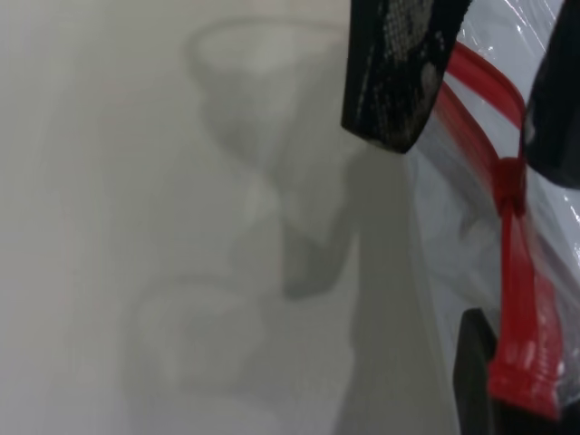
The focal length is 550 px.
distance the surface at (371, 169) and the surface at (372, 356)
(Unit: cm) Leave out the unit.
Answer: 8.2
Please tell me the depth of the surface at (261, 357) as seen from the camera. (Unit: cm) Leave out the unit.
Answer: 20.4
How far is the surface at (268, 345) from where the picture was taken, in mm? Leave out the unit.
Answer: 206
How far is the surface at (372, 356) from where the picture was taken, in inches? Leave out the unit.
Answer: 8.1
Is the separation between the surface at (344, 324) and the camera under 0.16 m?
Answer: no
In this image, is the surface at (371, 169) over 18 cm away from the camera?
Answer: yes
